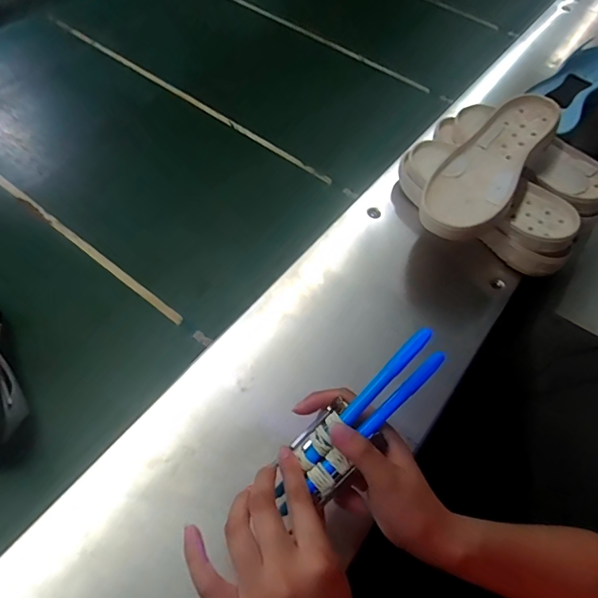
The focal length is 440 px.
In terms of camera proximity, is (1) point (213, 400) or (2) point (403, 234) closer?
(1) point (213, 400)

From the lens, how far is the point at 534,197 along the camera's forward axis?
542 mm

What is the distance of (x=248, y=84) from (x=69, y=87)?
37.2 centimetres

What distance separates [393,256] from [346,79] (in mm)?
461

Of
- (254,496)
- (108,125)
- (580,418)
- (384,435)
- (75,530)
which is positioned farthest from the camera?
(108,125)

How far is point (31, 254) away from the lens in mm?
555

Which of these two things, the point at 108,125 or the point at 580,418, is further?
the point at 108,125

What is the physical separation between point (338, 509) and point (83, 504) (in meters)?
0.23

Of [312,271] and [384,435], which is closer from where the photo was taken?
[384,435]

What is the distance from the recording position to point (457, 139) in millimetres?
643

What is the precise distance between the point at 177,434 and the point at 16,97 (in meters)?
0.65

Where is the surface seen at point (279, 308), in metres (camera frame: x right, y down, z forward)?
(-0.022, 0.010, 0.501)

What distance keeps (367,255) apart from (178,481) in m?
0.34

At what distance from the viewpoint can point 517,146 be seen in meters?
0.56

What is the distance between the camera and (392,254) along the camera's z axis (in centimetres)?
59.8

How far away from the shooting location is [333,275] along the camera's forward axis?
0.54 meters

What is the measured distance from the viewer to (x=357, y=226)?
577 millimetres

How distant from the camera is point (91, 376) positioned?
50.0cm

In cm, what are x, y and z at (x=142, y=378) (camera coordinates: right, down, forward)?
(-18.0, 9.1, 50.6)

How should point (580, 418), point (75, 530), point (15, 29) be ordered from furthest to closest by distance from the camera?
point (15, 29) → point (580, 418) → point (75, 530)

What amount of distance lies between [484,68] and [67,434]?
1.24 m

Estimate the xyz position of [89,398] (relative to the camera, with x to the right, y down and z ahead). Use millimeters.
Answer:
(-234, 111, 492)

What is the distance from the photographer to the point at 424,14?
1.06 meters
